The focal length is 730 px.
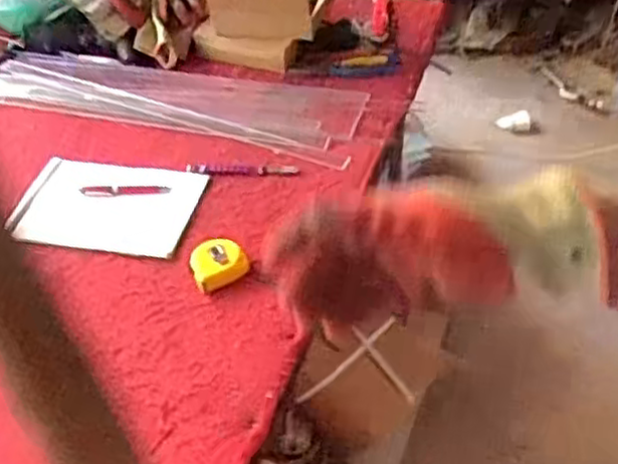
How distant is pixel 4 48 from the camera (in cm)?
147.1

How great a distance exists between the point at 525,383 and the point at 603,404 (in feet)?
0.651

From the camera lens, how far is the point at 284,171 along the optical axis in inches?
45.71

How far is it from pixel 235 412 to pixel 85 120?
0.740m

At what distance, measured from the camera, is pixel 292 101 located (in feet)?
4.233

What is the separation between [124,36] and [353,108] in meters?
0.503

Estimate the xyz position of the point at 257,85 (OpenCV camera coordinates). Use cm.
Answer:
(-9.2, -26.4, 132.6)

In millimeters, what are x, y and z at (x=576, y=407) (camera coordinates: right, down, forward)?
(634, 416, 1711)

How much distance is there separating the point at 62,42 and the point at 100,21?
0.096m

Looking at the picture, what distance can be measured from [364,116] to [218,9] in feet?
1.231

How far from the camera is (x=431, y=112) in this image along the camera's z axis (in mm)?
2683

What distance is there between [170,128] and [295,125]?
22.0 cm

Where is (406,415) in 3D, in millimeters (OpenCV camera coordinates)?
(222, 417, 1651)

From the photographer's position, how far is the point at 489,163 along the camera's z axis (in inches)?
109.76

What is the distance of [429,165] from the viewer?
7.889ft

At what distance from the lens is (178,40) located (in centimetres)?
146.5

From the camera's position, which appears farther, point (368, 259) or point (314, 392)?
point (314, 392)

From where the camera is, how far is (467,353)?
1.651 metres

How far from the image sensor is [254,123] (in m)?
1.262

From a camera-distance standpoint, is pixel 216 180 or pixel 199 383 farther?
pixel 216 180

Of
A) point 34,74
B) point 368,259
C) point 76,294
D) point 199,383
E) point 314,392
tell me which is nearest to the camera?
point 368,259

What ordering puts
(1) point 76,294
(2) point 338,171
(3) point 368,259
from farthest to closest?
(2) point 338,171 → (1) point 76,294 → (3) point 368,259
